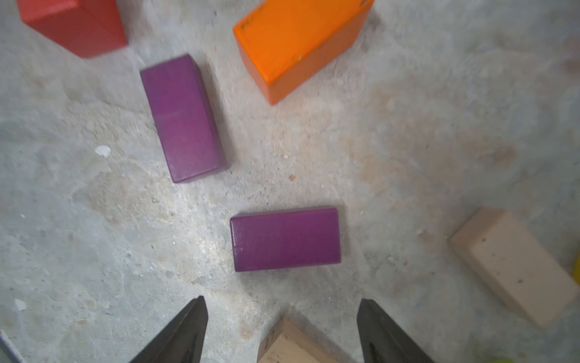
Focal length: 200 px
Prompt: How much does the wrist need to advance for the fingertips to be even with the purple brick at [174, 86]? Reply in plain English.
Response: The purple brick at [174, 86] lies ahead of the gripper tips, along the gripper axis, by 5.6 centimetres.

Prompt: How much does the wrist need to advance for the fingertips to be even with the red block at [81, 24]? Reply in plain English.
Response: The red block at [81, 24] lies ahead of the gripper tips, along the gripper axis, by 6.0 centimetres.

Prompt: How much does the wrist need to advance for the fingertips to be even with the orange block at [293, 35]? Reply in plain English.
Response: The orange block at [293, 35] lies ahead of the gripper tips, along the gripper axis, by 4.7 centimetres.

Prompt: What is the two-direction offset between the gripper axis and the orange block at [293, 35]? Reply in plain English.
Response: To center the orange block at [293, 35] on the tool axis, the gripper moves 0.3 centimetres to the right and 10.4 centimetres up.

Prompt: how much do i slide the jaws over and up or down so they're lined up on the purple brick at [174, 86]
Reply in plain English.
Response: To center the purple brick at [174, 86] on the tool axis, the gripper moves 5.9 centimetres to the left and 8.4 centimetres up.

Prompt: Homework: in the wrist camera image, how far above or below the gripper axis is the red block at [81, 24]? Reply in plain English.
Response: The vertical component of the red block at [81, 24]'s offset from the gripper axis, in the wrist image, is 11.0 centimetres up.

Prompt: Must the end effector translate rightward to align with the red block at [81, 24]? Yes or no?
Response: no

